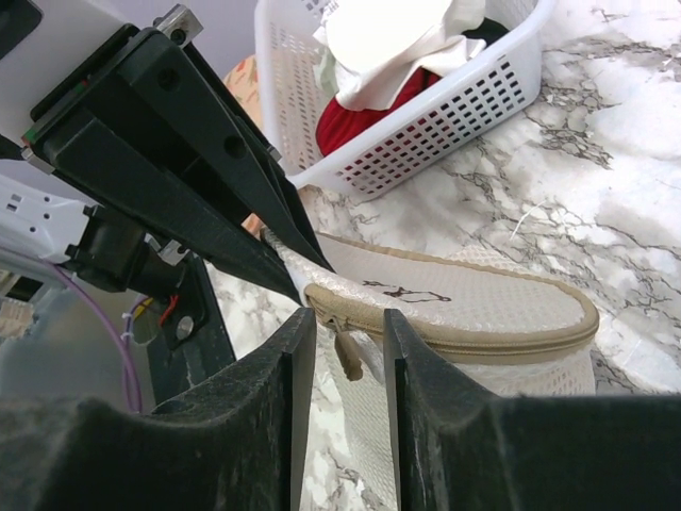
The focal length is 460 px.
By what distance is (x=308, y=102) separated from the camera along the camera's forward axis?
0.51m

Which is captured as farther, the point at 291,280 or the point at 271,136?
the point at 271,136

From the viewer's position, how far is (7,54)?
15.2 cm

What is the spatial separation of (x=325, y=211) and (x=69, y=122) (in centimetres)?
35.5

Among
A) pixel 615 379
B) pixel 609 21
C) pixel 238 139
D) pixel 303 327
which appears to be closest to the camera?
pixel 303 327

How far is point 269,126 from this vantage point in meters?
0.44

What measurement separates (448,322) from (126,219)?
478 mm

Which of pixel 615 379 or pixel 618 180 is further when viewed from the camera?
pixel 618 180

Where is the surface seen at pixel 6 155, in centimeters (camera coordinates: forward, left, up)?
(27.4, 19.1, 5.7)

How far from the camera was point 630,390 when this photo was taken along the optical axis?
26.9 cm

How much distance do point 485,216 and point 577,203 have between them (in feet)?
0.24

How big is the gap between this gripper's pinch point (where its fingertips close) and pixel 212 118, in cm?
8.9

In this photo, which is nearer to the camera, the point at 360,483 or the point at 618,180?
the point at 618,180

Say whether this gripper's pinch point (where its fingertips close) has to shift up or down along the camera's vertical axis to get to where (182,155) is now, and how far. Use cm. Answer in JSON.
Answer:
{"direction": "up", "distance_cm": 5.8}

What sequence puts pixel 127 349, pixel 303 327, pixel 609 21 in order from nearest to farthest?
pixel 303 327 → pixel 609 21 → pixel 127 349

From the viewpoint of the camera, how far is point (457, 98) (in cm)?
34.8

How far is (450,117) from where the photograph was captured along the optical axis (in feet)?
1.20

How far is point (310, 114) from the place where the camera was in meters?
0.50

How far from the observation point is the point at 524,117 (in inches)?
15.54

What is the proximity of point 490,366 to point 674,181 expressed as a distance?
0.24 metres

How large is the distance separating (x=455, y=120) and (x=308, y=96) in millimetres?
208

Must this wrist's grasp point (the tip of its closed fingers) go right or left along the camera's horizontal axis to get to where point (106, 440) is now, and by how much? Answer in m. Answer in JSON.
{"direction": "left", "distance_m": 0.020}

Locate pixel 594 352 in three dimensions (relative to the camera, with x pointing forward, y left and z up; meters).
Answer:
(0.290, -0.166, -0.064)

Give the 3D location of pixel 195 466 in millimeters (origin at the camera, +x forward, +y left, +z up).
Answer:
(51, 16, -23)

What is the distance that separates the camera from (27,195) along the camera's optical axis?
473mm

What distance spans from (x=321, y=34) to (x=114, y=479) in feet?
1.70

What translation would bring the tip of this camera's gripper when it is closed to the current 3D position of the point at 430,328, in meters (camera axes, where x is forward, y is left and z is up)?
(0.003, -0.028, -0.005)
